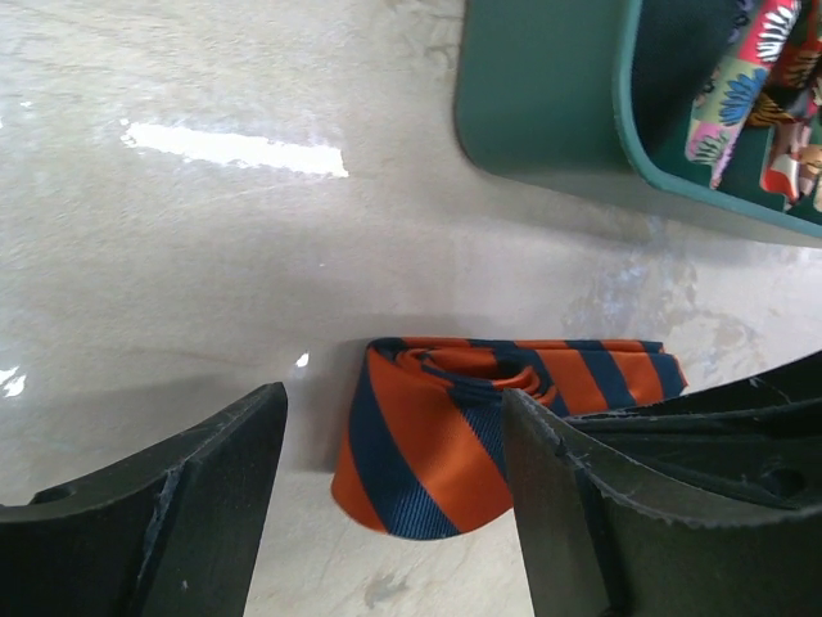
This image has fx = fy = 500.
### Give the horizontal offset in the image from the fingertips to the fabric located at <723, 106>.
Should be 11.6 cm to the right.

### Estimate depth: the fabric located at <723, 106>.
17.4 cm.

